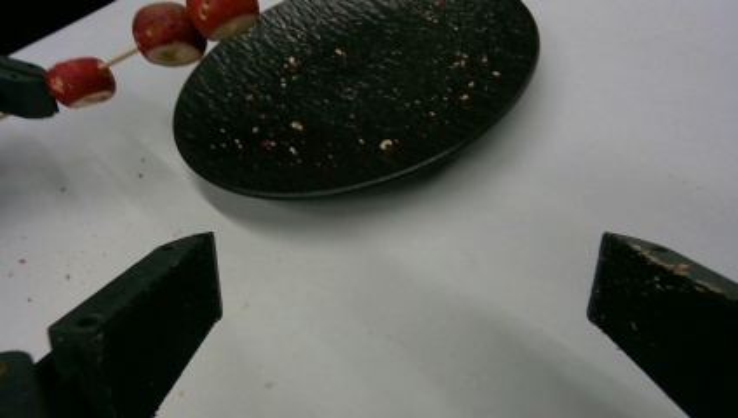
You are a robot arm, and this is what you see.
The z-distance from the camera to pixel (352, 291) is 152 mm.
Pixel (587, 115) lies at roughly 180 mm from the camera.
In the comparison between pixel (552, 279) and pixel (141, 263), the closer to the camera is pixel (141, 263).
The estimated depth of pixel (472, 234) from the camera is 156 mm.
Checking pixel (61, 305) against pixel (623, 25), the one with less depth is pixel (61, 305).
